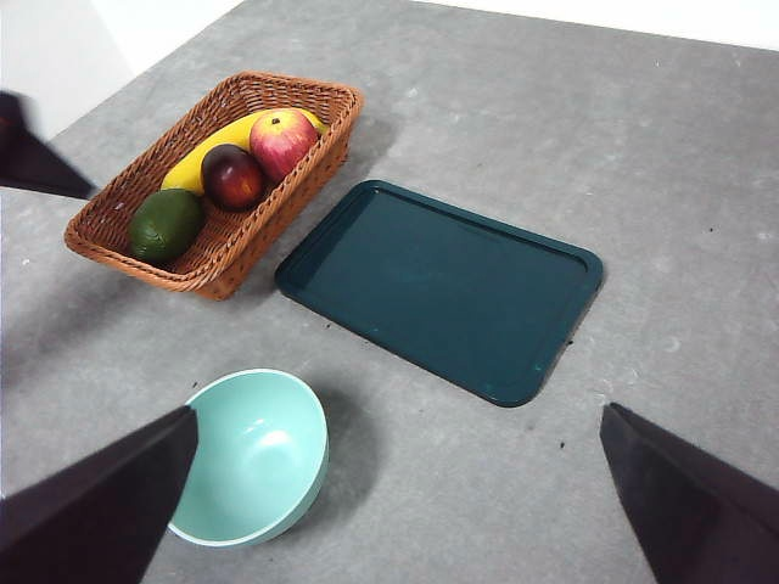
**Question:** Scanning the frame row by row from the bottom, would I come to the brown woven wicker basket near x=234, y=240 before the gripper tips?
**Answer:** no

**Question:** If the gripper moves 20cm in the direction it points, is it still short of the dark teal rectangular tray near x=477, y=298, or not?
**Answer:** yes

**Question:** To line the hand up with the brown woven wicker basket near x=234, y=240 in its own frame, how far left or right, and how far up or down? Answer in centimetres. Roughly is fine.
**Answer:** left 14cm; down 6cm

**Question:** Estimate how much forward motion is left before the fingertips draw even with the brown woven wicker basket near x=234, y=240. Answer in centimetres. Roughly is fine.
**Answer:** 36cm

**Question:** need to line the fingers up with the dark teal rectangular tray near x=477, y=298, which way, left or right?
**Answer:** right

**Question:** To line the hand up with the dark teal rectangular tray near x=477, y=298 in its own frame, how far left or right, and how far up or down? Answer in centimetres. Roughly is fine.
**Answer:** right 7cm; down 10cm

